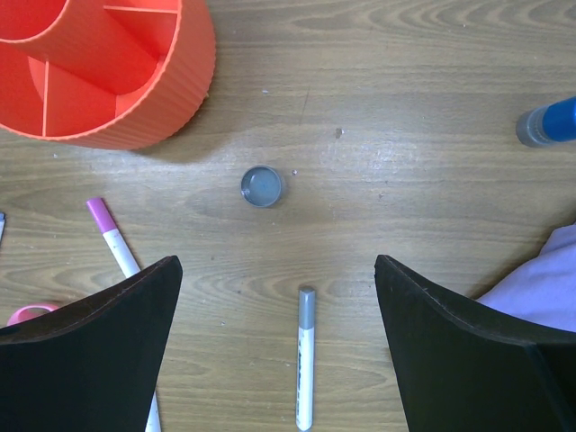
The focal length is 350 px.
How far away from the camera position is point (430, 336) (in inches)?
3.57

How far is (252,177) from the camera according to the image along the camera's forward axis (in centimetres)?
28.0

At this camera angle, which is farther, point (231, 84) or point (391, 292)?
point (231, 84)

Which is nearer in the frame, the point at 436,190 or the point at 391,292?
the point at 391,292

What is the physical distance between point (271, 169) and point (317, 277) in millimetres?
95

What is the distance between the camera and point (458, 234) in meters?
0.28

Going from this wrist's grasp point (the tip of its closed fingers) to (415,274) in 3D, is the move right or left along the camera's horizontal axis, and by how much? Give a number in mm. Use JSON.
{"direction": "right", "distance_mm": 48}

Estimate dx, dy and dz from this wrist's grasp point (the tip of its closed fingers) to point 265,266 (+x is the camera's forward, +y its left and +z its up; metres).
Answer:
(0.143, 0.015, -0.021)

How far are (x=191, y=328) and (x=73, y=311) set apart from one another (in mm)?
224

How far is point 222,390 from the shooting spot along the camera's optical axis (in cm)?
30.3

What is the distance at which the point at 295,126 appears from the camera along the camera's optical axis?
281mm

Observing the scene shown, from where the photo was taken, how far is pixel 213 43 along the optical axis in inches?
9.67

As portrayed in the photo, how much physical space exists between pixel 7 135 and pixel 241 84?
0.21 m

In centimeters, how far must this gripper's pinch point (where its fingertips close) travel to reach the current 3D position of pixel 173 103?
13.3

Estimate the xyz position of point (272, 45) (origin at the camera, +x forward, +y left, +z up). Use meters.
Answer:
(0.277, 0.014, 0.136)

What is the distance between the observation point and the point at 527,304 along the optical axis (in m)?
0.25

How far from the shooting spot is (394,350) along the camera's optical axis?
0.12 meters

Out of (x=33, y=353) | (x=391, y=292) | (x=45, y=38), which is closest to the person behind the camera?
(x=33, y=353)

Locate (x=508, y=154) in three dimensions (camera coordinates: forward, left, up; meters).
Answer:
(0.271, -0.169, 0.049)

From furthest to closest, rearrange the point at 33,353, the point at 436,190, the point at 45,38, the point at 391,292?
the point at 436,190, the point at 45,38, the point at 391,292, the point at 33,353

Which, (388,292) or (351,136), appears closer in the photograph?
(388,292)

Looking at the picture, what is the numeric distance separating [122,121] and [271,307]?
17.9cm

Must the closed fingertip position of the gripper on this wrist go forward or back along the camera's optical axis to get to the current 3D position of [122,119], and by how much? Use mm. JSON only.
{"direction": "forward", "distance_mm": 46}

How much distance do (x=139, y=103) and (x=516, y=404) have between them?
203 millimetres

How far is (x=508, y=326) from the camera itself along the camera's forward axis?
7.4 centimetres

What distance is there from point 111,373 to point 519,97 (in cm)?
31.2

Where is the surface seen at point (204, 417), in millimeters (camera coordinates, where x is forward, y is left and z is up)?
(306, 75, -174)
